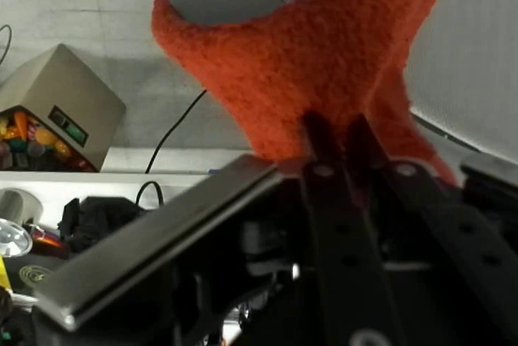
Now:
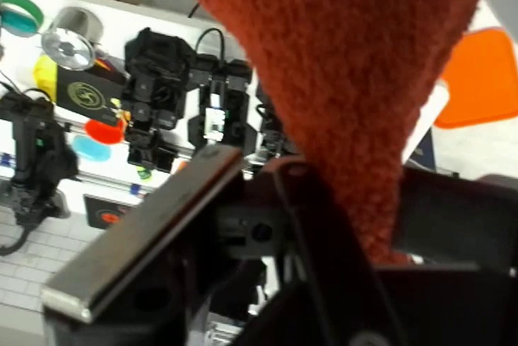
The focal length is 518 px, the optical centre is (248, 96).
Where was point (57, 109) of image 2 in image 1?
[15, 296]
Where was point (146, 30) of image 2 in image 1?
[74, 201]
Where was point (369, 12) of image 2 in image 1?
moved
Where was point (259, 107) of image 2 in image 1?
hidden
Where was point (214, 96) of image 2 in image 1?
hidden
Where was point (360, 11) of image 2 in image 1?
moved
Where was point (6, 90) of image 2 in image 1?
out of view
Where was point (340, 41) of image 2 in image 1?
moved
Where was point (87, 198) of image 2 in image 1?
out of view
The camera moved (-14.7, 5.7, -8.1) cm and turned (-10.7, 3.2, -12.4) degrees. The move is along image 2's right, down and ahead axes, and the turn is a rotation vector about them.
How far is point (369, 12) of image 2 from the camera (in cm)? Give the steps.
In image 1: it moved, so can't triangulate
Estimated depth: about 12.6 cm
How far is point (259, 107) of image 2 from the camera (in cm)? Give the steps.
In image 1: hidden, so can't triangulate
Estimated depth: about 91.3 cm
